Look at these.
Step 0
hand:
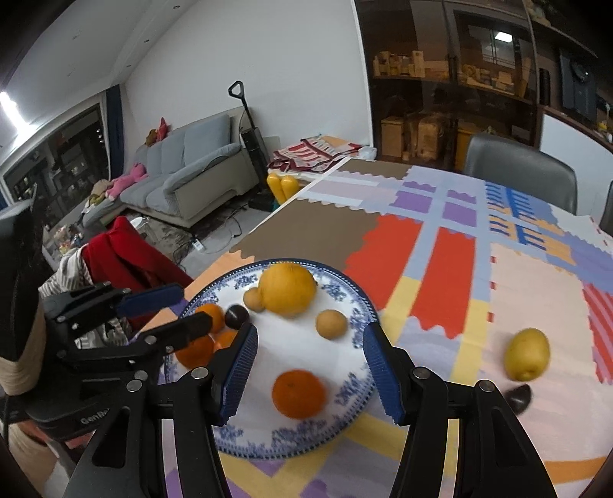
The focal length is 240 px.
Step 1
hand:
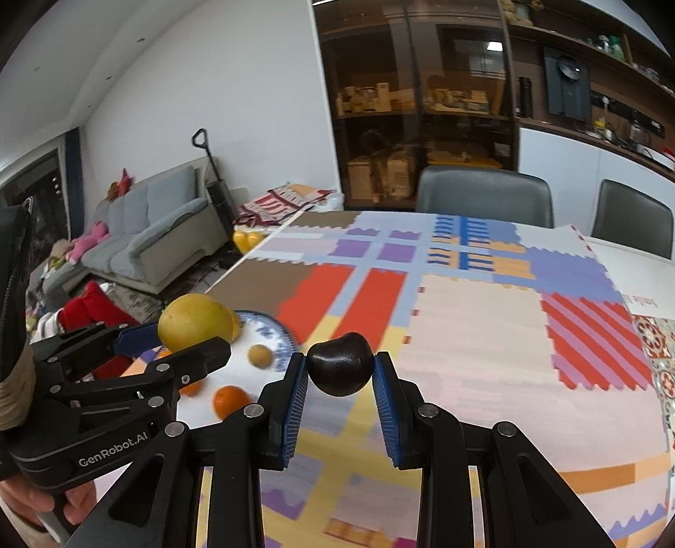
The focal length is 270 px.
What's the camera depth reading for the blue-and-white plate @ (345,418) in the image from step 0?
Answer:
14.4 cm or so.
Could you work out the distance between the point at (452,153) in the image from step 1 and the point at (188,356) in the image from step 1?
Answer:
approx 127.2 cm
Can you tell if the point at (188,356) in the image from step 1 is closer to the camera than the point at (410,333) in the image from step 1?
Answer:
Yep
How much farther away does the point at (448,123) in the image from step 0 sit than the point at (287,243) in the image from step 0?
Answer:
Approximately 52.6 cm.
